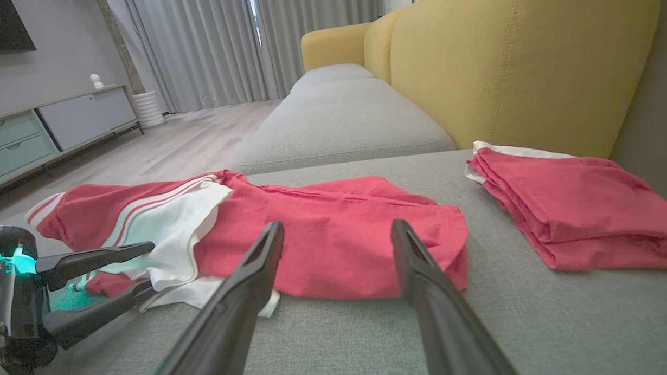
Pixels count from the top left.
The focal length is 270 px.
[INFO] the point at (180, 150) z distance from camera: 201 centimetres
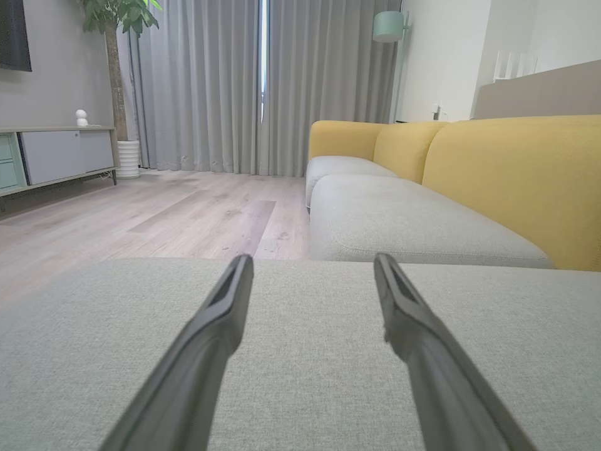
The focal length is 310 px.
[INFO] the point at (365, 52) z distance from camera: 332 centimetres
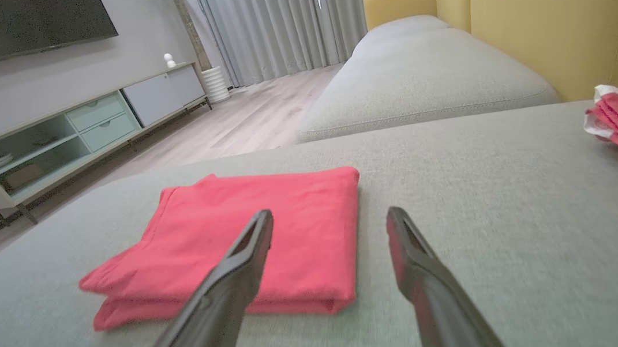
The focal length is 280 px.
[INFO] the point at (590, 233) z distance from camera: 17 centimetres
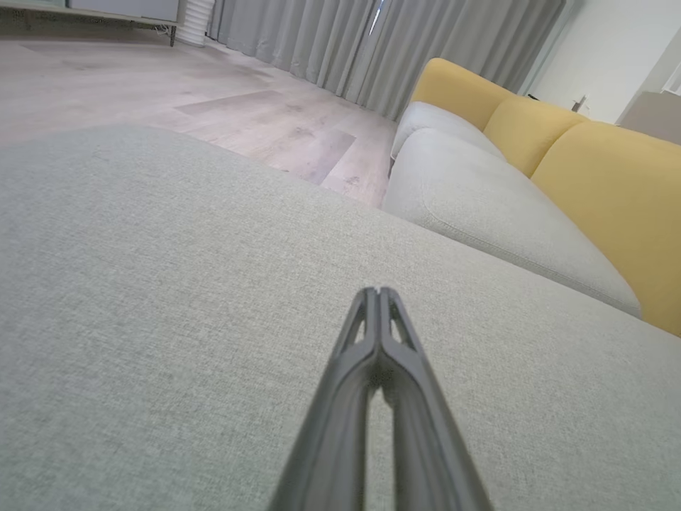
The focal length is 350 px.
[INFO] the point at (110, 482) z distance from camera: 14 centimetres
